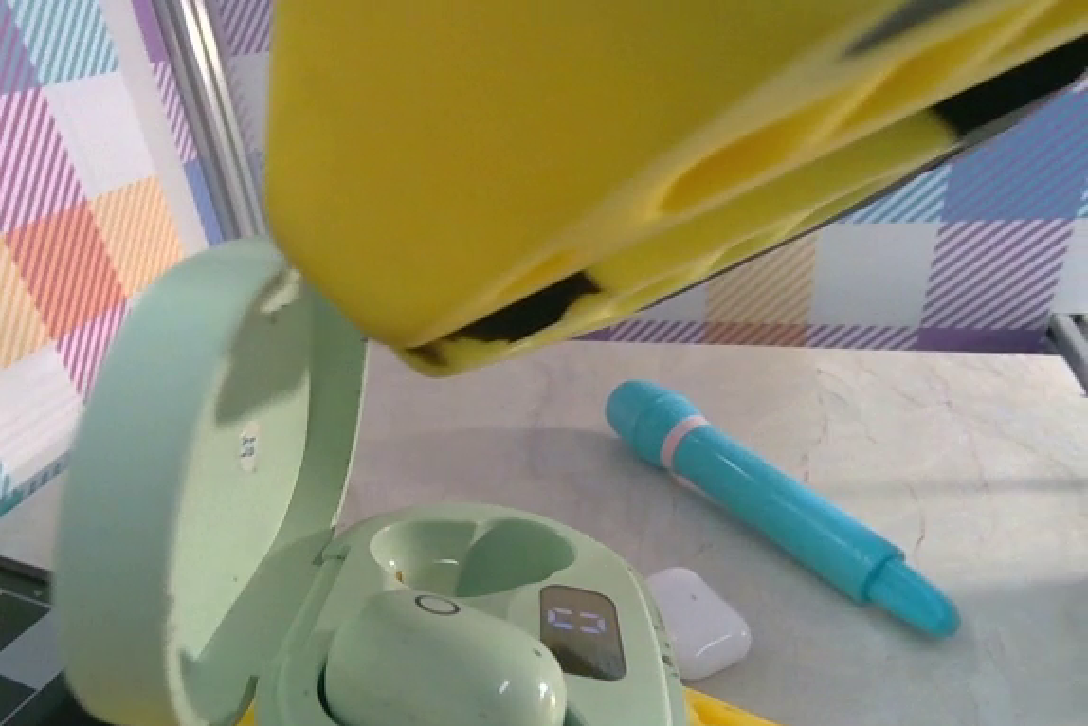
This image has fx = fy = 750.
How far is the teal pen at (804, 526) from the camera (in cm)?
42.1
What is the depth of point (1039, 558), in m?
0.37
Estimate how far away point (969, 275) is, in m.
0.59
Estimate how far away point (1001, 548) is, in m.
0.38
